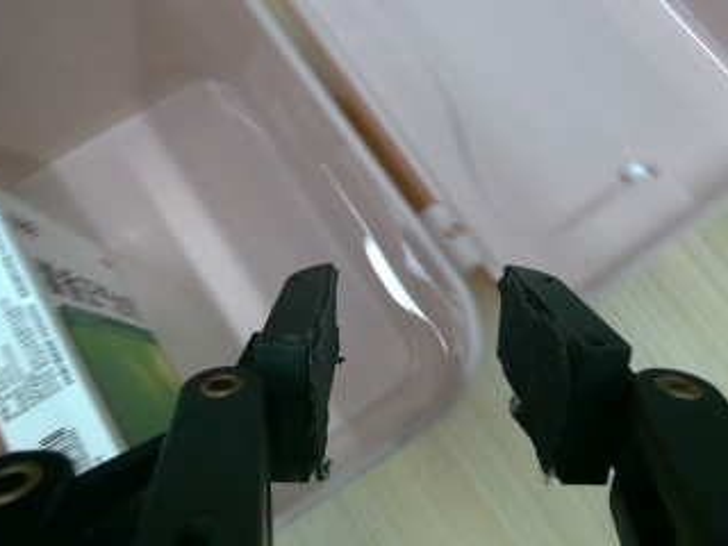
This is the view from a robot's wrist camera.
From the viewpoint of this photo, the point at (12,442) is 154 mm away.
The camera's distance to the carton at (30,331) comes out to 161 mm.
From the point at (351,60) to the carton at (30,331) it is 136 mm.
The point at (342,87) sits 157 mm from the camera.
